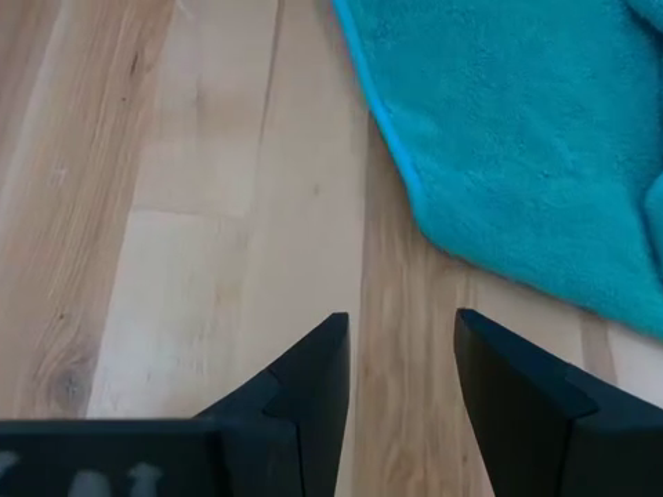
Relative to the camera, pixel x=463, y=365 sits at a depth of 96 mm.
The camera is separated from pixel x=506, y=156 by 191 mm.
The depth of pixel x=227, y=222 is 175 mm.
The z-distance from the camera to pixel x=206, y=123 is 187 mm.
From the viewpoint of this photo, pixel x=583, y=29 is 223 mm away.
